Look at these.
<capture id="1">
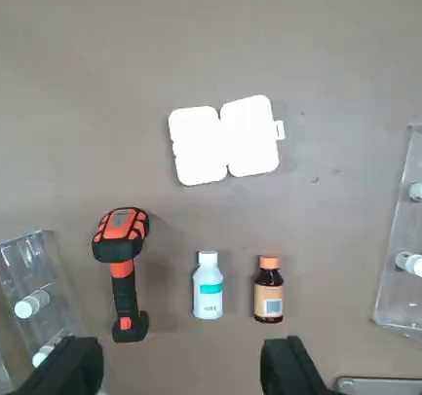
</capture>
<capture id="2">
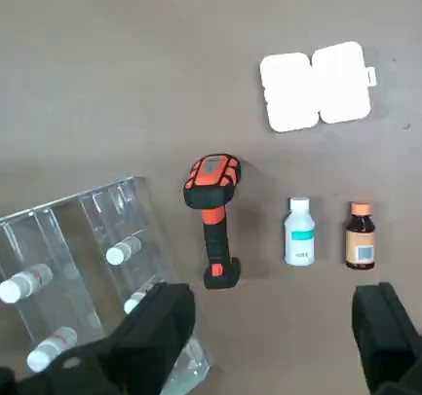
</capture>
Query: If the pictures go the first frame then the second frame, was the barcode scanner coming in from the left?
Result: Yes.
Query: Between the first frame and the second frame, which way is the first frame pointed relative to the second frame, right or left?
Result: Right.
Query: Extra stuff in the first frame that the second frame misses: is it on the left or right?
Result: Right.
